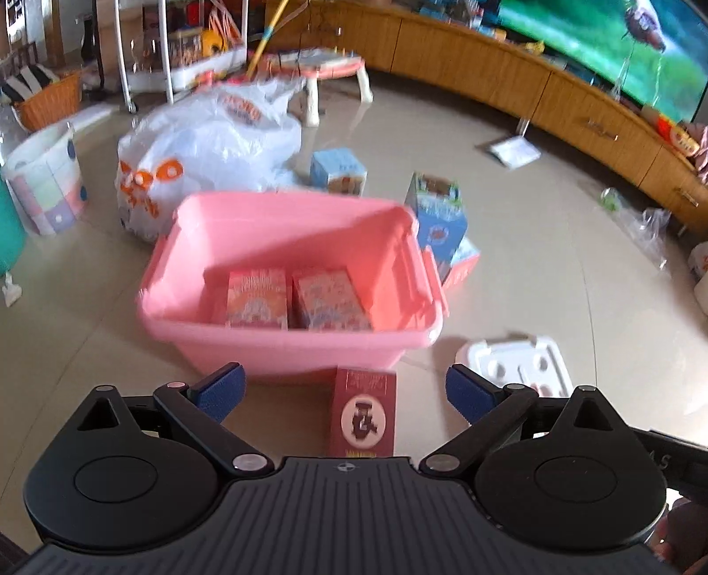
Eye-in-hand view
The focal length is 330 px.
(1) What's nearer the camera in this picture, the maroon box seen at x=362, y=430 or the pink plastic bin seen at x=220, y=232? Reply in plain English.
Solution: Of the two, the maroon box seen at x=362, y=430 and the pink plastic bin seen at x=220, y=232, the one nearest the camera is the maroon box.
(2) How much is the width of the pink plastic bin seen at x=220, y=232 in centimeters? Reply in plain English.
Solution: The real-world width of the pink plastic bin seen at x=220, y=232 is close to 20.3 centimetres.
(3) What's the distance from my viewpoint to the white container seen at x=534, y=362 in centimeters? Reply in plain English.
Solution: The distance from the camera to the white container seen at x=534, y=362 is 43.5 centimetres.
